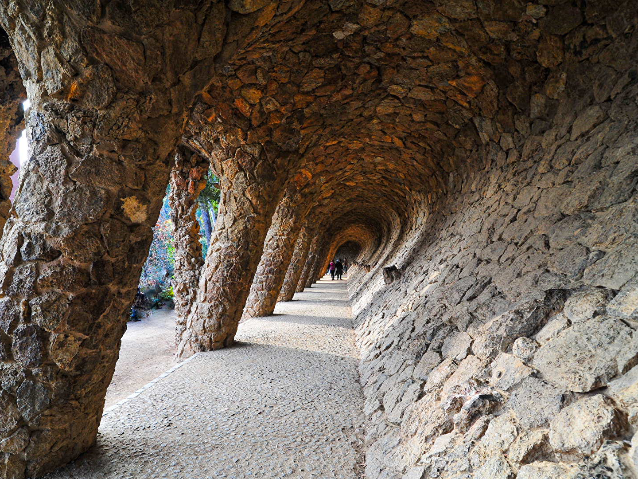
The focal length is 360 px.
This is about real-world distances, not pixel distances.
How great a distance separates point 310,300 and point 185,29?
9.98m

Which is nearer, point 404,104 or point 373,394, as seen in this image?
point 373,394

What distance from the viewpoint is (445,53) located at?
3625 mm

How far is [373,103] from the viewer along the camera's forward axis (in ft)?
16.2

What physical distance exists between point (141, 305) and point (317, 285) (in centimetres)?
771

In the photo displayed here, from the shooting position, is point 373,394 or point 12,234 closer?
point 12,234

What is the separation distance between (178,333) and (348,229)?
15.0 meters

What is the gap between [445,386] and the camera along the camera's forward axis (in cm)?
229

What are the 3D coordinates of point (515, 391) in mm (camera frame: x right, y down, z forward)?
(965, 746, 1740)

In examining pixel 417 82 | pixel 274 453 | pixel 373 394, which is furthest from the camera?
pixel 417 82

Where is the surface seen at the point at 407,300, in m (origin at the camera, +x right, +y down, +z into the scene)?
(1.16, 0.80, 4.66)

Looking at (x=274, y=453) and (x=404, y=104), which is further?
(x=404, y=104)

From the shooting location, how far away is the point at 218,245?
5.34 meters

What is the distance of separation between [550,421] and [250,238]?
435cm

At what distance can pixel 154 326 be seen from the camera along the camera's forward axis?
40.1 ft

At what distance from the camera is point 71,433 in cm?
219

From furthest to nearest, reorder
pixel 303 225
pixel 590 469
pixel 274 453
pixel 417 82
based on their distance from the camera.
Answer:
pixel 303 225 > pixel 417 82 > pixel 274 453 > pixel 590 469

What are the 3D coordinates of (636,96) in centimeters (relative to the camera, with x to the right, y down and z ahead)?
(220, -99, 246)

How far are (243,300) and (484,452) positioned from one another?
168 inches

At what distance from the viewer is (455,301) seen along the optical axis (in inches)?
125

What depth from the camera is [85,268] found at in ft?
6.70

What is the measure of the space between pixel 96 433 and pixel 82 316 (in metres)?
0.96

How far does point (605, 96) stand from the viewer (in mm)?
2739
